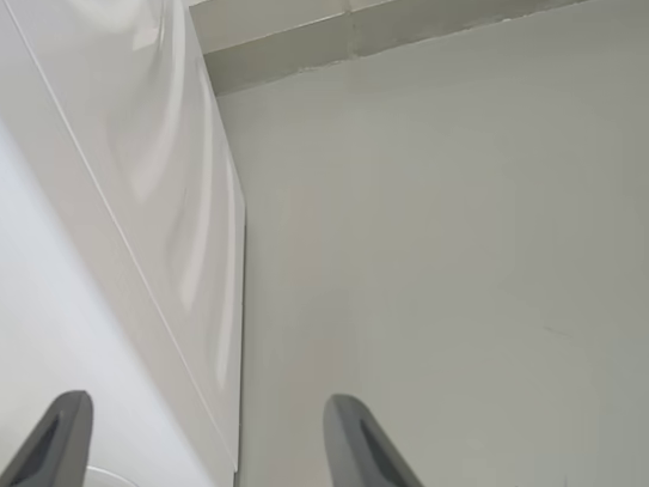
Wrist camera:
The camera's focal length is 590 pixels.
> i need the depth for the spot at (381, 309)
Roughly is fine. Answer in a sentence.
The spot at (381, 309) is at a depth of 550 mm.
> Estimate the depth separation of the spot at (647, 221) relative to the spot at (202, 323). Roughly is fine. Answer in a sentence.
Compared with the spot at (202, 323), the spot at (647, 221) is farther from the lens by 167 mm.
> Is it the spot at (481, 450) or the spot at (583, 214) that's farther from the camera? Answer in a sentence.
Of the spot at (481, 450) and the spot at (583, 214), the one sitting further away is the spot at (583, 214).
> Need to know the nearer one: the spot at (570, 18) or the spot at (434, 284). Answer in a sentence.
Comparing how far the spot at (570, 18) and the spot at (434, 284) are from the camera, the nearer is the spot at (434, 284).
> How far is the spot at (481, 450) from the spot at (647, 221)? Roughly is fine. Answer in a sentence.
The distance of the spot at (481, 450) from the spot at (647, 221) is about 270 mm.
